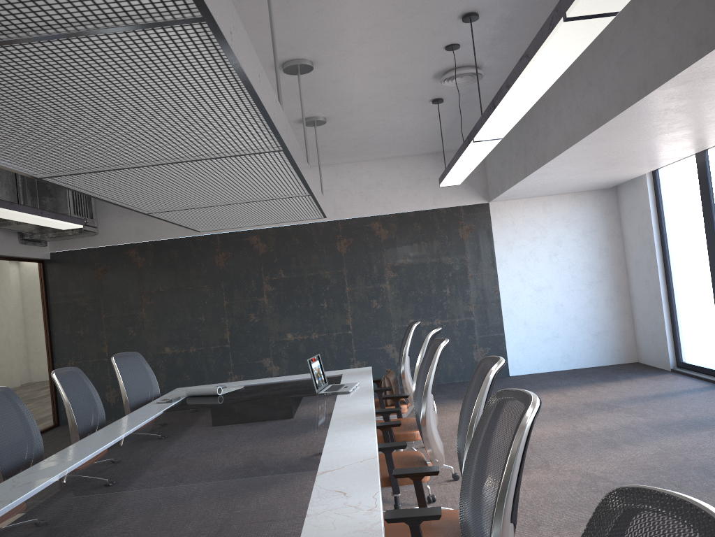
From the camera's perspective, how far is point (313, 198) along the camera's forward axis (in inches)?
201

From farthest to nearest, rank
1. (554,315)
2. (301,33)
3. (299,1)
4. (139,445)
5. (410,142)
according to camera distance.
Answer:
(554,315), (410,142), (301,33), (299,1), (139,445)

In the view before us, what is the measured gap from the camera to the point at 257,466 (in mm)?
2888

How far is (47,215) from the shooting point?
5662mm

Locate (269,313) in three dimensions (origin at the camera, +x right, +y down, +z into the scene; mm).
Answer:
(-1281, 658, 9050)

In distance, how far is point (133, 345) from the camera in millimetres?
9063

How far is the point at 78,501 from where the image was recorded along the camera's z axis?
2655mm

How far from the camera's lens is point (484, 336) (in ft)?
29.5

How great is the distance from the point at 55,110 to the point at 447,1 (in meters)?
2.77

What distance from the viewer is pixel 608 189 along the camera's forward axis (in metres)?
9.04

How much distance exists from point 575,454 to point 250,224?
3.83 m

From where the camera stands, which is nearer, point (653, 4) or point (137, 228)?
point (653, 4)

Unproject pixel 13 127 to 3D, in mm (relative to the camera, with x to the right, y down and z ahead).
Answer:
(-1379, -564, 2482)

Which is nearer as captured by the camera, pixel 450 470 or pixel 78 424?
pixel 78 424

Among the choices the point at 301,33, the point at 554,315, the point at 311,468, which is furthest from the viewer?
the point at 554,315

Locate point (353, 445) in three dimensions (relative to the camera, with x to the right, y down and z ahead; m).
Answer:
(-0.02, 0.87, 3.07)

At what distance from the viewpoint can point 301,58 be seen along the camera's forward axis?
484 centimetres

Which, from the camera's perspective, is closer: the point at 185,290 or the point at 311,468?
the point at 311,468

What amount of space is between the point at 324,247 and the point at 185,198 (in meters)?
4.57

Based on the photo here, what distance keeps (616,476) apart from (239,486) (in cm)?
295

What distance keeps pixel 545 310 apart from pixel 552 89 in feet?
13.4

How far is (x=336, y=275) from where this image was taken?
9056 millimetres

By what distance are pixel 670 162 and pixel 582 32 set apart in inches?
208
